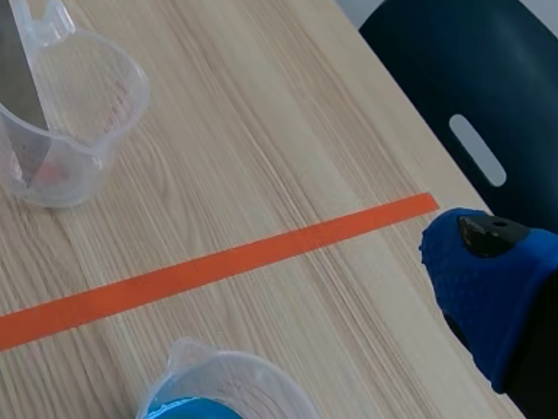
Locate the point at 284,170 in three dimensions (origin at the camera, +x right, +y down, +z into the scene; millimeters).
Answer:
(4, -33, 480)

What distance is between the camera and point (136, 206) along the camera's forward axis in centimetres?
39.7

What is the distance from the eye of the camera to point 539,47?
2.241 ft

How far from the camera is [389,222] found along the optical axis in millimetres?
501

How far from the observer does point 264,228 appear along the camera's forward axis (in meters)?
0.437

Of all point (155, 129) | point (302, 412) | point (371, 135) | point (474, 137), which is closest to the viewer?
point (302, 412)

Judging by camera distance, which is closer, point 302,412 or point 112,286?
point 302,412

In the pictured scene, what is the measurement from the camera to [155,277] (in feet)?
1.225

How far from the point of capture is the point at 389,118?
585mm

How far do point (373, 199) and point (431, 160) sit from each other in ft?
0.342

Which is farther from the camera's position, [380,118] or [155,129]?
[380,118]

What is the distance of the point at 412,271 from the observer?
1.575 ft

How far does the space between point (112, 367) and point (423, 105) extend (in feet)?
1.872

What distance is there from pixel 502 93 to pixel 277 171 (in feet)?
1.200

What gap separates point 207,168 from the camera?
17.47 inches

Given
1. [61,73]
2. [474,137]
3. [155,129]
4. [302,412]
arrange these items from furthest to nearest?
[474,137], [155,129], [61,73], [302,412]

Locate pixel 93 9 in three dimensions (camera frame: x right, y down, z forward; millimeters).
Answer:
(-161, -174, 485)

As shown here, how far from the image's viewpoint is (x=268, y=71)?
0.542m

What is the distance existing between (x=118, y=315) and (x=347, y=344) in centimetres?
16.5

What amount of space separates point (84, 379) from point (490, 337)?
276mm

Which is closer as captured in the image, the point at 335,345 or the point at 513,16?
the point at 335,345

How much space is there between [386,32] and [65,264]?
1.839 feet

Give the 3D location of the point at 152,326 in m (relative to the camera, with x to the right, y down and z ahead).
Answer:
(-0.080, 0.074, 0.354)
